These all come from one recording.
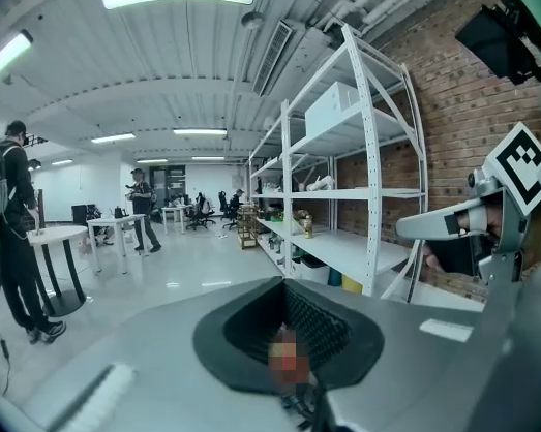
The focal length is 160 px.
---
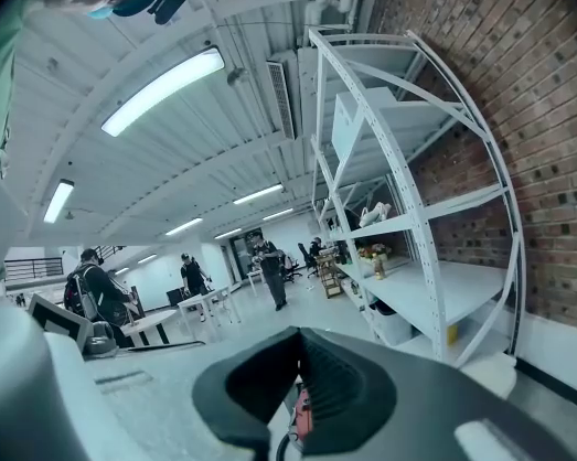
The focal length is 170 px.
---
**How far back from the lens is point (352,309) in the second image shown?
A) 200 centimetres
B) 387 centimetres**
A) 200 centimetres

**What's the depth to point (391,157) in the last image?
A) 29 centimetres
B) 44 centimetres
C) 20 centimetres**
B) 44 centimetres

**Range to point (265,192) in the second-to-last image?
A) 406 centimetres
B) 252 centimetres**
B) 252 centimetres

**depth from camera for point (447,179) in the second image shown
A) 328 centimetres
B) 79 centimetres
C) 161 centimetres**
B) 79 centimetres

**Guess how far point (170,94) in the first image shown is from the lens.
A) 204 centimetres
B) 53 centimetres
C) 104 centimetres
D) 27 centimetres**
A) 204 centimetres

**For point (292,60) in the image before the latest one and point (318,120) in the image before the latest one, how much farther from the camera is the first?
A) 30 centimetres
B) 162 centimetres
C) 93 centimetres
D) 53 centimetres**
A) 30 centimetres

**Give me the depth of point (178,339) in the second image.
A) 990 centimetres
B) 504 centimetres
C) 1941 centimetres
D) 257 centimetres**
D) 257 centimetres

